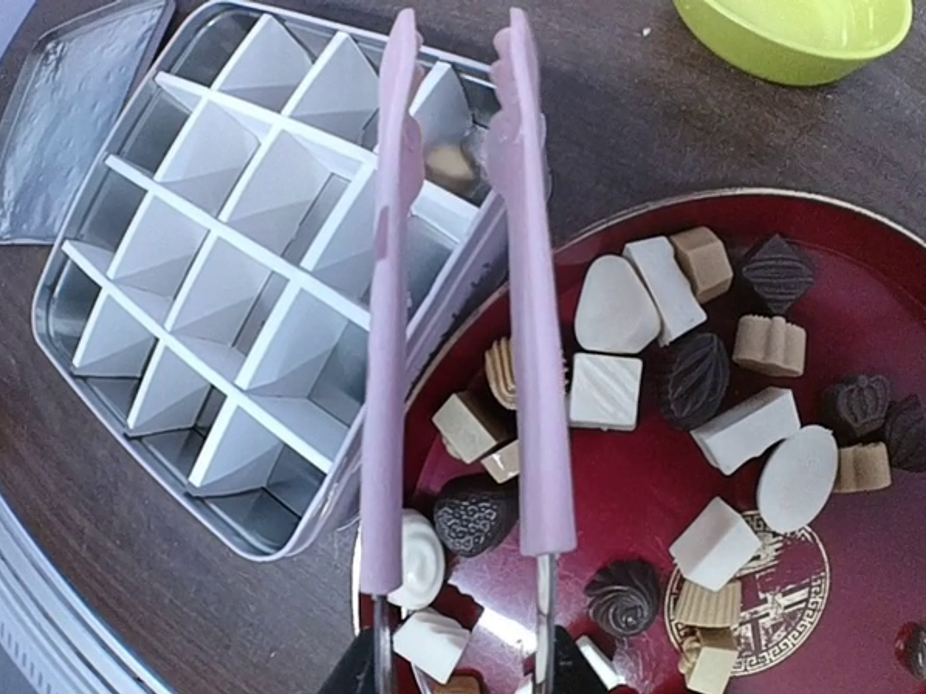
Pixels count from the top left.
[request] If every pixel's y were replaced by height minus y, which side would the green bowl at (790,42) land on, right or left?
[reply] Right.
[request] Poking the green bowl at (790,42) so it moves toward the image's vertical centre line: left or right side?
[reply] Right.
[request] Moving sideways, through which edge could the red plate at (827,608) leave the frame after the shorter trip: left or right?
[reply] Right.
